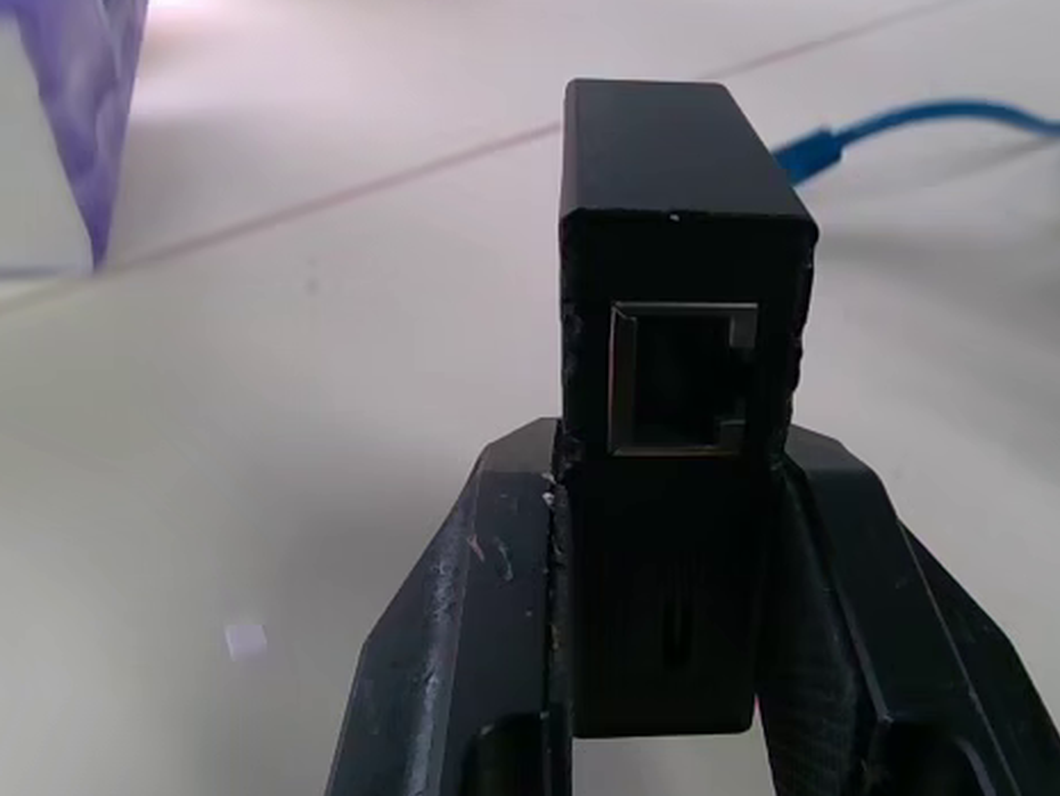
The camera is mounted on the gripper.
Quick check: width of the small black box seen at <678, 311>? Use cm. 1.9 centimeters wide.
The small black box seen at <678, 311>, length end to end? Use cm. 6.6 centimeters.
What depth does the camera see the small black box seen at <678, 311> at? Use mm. About 74 millimeters.
